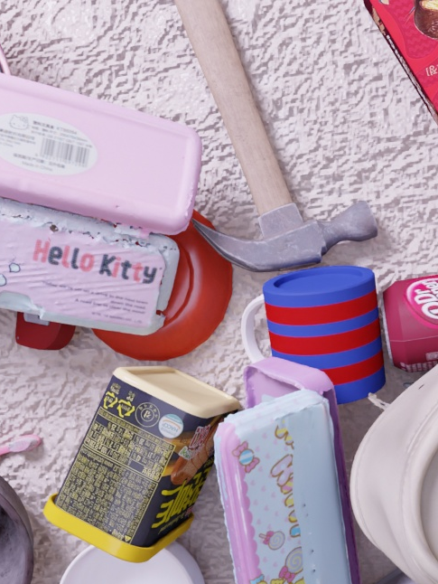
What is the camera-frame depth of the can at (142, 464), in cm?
55.5
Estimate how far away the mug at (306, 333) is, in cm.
56.7
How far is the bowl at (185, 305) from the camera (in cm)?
60.3
